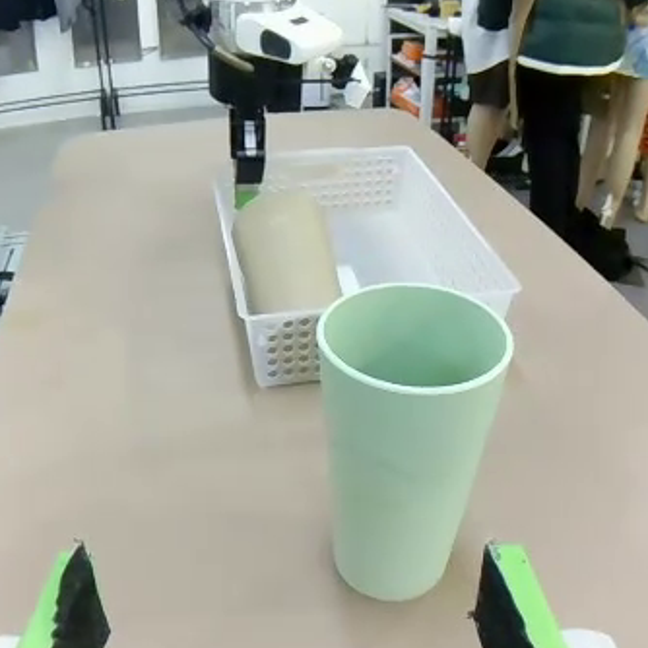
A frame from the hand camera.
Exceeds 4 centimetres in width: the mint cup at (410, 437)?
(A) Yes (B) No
(A)
